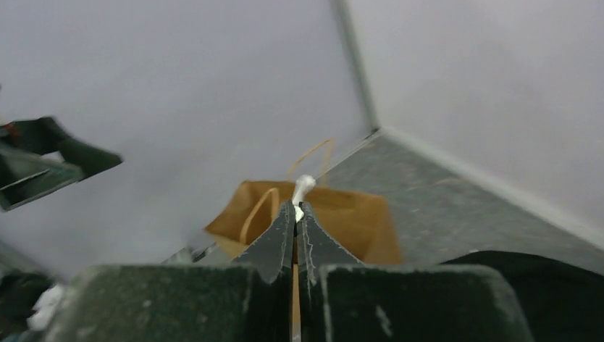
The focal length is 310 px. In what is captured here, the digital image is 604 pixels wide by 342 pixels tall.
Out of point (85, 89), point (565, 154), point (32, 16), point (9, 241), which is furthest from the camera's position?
point (9, 241)

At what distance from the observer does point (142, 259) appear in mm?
912

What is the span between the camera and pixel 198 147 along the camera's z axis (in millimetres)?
844

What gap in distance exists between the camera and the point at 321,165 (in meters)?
1.059

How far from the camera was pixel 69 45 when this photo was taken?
63.0 cm

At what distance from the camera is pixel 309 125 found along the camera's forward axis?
0.972 m

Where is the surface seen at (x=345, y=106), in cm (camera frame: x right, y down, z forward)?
(14.0, -20.5, 100.4)

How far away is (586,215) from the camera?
1.900 feet

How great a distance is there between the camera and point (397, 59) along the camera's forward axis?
31.35 inches

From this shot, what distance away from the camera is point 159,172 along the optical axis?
826 millimetres

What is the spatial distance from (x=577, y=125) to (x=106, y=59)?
89.9 centimetres

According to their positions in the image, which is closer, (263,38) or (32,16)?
(32,16)

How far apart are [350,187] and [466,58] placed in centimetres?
42.8

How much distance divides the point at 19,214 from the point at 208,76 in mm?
547

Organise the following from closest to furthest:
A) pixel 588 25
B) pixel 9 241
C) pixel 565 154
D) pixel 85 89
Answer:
pixel 588 25 < pixel 565 154 < pixel 85 89 < pixel 9 241

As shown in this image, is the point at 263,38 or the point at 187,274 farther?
the point at 263,38

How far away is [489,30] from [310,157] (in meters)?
0.600

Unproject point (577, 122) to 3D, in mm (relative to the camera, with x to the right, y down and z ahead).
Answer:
(444, -79, 504)

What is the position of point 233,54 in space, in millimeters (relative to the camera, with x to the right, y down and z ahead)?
(-171, -291, 782)

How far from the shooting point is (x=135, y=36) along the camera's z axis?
0.673 metres

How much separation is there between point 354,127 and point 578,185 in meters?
0.614

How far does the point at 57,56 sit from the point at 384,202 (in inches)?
27.54
